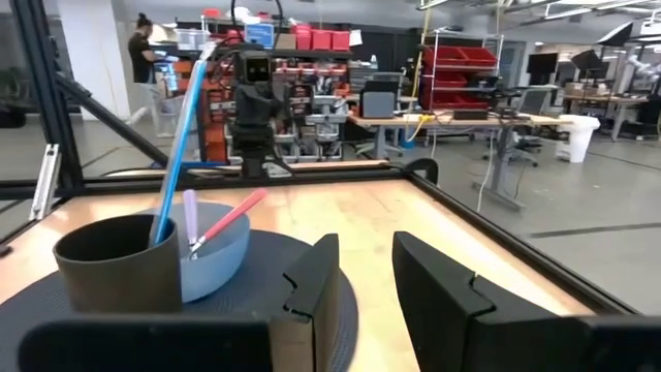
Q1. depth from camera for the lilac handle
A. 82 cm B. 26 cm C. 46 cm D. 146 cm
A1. C.

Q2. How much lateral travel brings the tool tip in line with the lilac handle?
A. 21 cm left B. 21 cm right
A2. A.

